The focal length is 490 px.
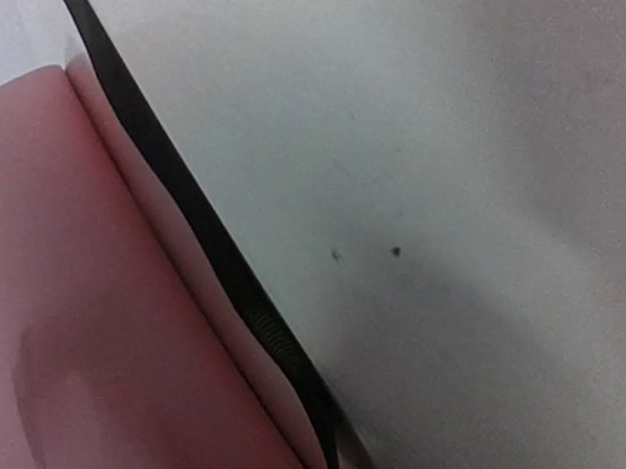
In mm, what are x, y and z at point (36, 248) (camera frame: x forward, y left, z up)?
(102, 64, -2)

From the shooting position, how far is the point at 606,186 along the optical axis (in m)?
0.024

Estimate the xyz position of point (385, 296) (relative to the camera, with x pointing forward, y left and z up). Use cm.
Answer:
(5.1, -0.8, -0.6)

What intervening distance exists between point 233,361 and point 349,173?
89mm

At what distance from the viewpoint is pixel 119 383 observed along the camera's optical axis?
0.100 meters

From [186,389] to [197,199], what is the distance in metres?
0.046

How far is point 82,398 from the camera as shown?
3.75 inches

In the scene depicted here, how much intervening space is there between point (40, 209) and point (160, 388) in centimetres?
5.1

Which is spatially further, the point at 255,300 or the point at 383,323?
the point at 255,300

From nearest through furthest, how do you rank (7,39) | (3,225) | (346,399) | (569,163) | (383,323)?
(569,163) < (383,323) < (346,399) < (3,225) < (7,39)

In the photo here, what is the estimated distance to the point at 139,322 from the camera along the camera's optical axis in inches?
4.28

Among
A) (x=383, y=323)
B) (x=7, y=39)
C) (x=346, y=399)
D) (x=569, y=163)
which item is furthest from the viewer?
(x=7, y=39)

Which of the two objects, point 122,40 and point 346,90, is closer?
point 346,90

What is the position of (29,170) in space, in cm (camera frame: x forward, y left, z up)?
(10.7, 7.0, 1.6)

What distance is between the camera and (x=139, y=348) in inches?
4.18

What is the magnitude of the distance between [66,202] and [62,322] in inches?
1.15

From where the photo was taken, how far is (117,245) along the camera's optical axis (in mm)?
113

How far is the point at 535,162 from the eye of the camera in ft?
0.090

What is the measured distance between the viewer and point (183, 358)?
0.364 ft

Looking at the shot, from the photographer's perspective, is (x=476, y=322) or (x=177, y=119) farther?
(x=177, y=119)

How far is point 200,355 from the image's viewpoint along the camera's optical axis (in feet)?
0.373

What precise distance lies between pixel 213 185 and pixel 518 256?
5.7cm
